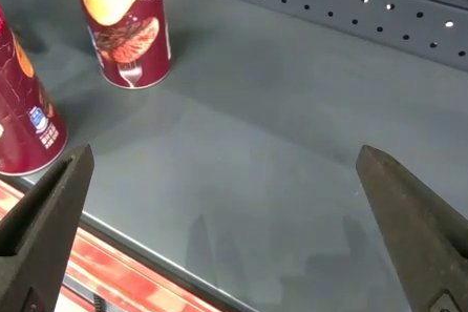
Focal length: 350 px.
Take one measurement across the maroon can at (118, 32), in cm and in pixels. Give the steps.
True span ≈ 5.8 cm
Edge pixels: (91, 36), (166, 26)
Apparent span = √((166 − 91)² + (36 − 26)²) = 76 px
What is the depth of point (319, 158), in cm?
25.8
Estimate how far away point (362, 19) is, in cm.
32.2
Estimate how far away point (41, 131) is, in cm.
23.4
